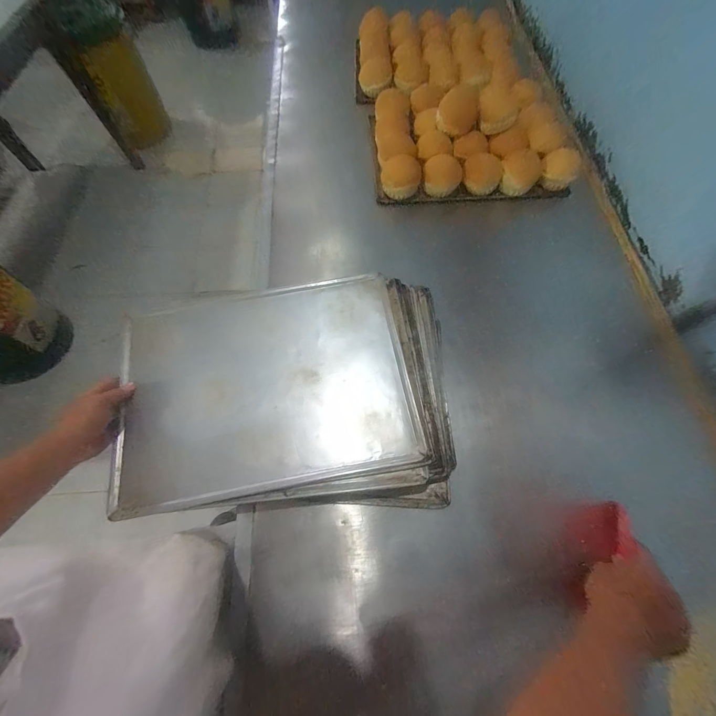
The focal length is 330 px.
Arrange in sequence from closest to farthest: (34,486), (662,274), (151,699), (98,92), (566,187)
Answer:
(151,699) → (34,486) → (662,274) → (566,187) → (98,92)

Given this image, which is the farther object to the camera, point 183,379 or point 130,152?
point 130,152

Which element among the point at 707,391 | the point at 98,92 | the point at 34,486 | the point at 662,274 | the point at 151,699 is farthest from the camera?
the point at 98,92

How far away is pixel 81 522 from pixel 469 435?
0.57m

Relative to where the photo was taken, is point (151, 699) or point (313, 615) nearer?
point (151, 699)

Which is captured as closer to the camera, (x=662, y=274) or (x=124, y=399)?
(x=124, y=399)

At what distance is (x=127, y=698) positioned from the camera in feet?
0.62

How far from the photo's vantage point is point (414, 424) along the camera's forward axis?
0.49m

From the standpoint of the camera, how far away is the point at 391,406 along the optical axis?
50.3 centimetres

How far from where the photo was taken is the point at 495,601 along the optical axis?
0.44 metres

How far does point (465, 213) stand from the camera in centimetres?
76.0

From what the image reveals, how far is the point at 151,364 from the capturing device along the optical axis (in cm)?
54.2

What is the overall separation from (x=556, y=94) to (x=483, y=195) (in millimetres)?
467

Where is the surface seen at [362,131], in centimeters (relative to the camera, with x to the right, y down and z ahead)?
(1.3, -59.6, 85.6)

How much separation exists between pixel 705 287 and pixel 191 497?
3.036 feet

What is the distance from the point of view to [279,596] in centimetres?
45.3

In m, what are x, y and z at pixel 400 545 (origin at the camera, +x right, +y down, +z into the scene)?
(0.062, 0.275, 0.477)

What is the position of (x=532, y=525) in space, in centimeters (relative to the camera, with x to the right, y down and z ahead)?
(25.7, 24.6, 48.0)

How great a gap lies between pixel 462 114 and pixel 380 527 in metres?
0.96

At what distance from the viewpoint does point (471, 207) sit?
758 mm

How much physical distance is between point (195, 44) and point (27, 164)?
120.8 centimetres

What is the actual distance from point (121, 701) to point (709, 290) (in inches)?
35.84

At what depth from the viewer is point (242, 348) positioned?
1.837 feet
